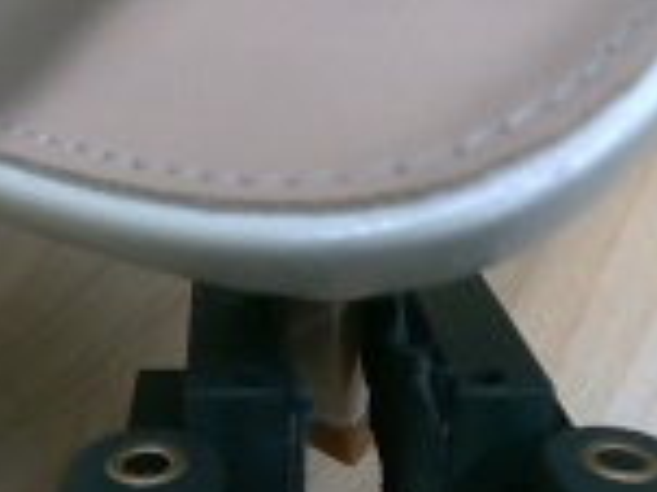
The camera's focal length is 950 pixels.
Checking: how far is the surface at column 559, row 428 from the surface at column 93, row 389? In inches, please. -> ~3.1 in
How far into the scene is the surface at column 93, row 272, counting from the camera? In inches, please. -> ~5.9 in
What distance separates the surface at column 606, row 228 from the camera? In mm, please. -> ~164 mm
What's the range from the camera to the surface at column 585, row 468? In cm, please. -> ~7.6 cm
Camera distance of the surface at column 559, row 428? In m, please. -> ~0.085 m
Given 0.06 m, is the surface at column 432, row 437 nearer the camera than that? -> nope
